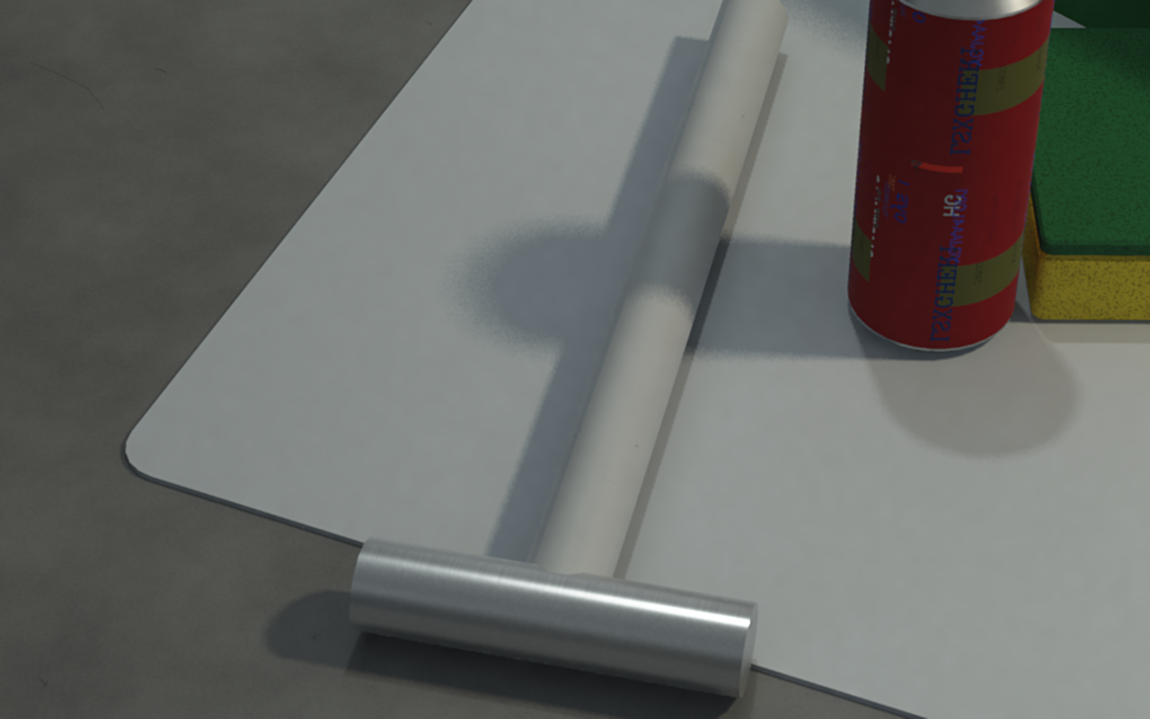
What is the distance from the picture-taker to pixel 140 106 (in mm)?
985

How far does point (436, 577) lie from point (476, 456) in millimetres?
79

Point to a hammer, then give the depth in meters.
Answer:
[612,442], 0.818 meters

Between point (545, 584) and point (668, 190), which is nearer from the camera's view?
point (545, 584)

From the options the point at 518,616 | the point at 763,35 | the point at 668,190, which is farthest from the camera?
the point at 763,35

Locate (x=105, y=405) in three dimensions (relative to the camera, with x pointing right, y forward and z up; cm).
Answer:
(-14.5, 87.1, -1.4)

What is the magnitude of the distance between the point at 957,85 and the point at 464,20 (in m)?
0.260

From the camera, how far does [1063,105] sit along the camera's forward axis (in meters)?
0.924

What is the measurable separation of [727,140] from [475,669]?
0.733ft

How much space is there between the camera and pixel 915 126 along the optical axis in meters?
0.825

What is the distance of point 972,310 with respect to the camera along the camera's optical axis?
2.854 ft

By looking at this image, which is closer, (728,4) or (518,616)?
(518,616)

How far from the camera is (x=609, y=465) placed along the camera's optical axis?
2.665 ft

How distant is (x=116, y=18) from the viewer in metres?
1.025

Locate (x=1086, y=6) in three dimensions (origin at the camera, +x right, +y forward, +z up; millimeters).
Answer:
(182, 1008, 126)

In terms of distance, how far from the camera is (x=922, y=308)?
86.8 cm

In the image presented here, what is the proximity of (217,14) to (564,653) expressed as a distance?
1.147ft

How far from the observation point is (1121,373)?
87.7cm
